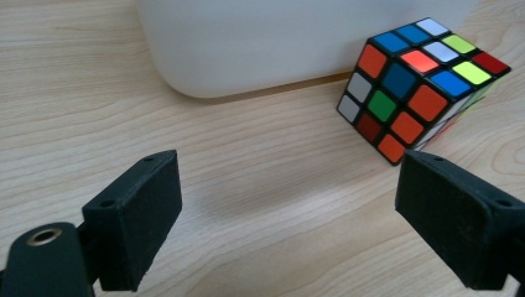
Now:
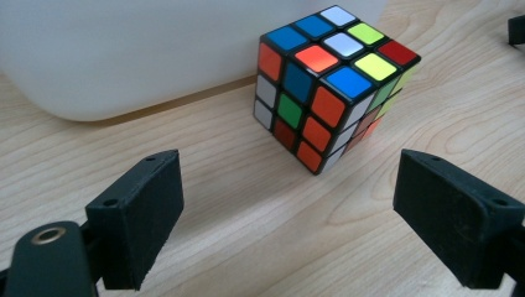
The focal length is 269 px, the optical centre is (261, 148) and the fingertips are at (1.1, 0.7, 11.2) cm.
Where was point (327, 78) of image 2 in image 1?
[431, 78]
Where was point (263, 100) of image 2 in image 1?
[352, 95]
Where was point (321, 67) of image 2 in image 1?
[425, 69]
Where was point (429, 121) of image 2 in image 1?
[497, 132]
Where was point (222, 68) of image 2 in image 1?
[318, 64]
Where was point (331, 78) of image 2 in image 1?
[434, 78]
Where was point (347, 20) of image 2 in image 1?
[441, 31]
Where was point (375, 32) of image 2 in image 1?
[468, 44]
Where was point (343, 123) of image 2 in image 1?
[440, 118]
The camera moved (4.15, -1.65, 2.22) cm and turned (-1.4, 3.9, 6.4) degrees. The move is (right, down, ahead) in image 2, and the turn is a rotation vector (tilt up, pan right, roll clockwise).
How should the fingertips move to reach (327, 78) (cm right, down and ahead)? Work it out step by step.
In image 1: (431, 78)
Lens distortion: small
Without the rotation = (431, 78) rotated by (1.4, -3.9, -6.4) degrees = (399, 57)
Shift in x = 399 − 327 = 72 px
Pixels from centre = 399 − 261 = 138 px
Depth = (focal length × move right − pixels from centre × move ahead) / shift = (269 × 4.15 − 138 × 2.22) / 72 = (1116.35 − 306.36) / 72 = 809.99 / 72 = 11.2 cm
Right of the camera = (x − centre x) × depth / focal length = (327 − 261) × 11.2 / 269 = 2.7 cm
Down from the camera = (y − centre y) × depth / focal length = (78 − 148) × 11.2 / 269 = -2.9 cm
From the fingertips = (right, down, depth) − fingertips = (2.7, -2.9, 11.2) − (1.1, 0.7, 11.2) = (1.6, -3.6, 0.0) cm
Between the fingers? no
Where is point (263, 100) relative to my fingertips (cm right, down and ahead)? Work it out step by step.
In image 1: (352, 95)
Lens distortion: small
Without the rotation = (352, 95) rotated by (1.4, -3.9, -6.4) degrees = (326, 81)
Shift in x = 326 − 263 = 63 px
Pixels from centre = 326 − 261 = 65 px
Depth = (focal length × move right − pixels from centre × move ahead) / shift = (269 × 4.15 − 65 × 2.22) / 63 = (1116.35 − 144.3) / 63 = 972.05 / 63 = 15.4 cm
Right of the camera = (x − centre x) × depth / focal length = (263 − 261) × 15.4 / 269 = 0.1 cm
Down from the camera = (y − centre y) × depth / focal length = (100 − 148) × 15.4 / 269 = -2.7 cm
From the fingertips = (right, down, depth) − fingertips = (0.1, -2.7, 15.4) − (1.1, 0.7, 11.2) = (-1.0, -3.4, 4.2) cm
Between the fingers? no
